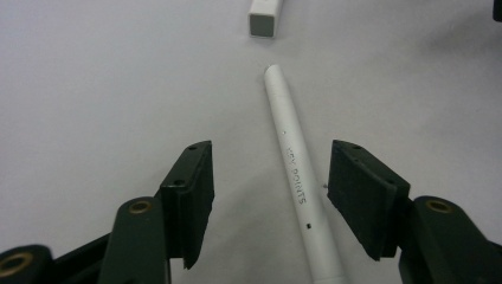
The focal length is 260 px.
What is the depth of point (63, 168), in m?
0.138
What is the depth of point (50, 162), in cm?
14.0
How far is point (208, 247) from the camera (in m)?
0.115
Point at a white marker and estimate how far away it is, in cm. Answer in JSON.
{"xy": [327, 271], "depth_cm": 9.9}
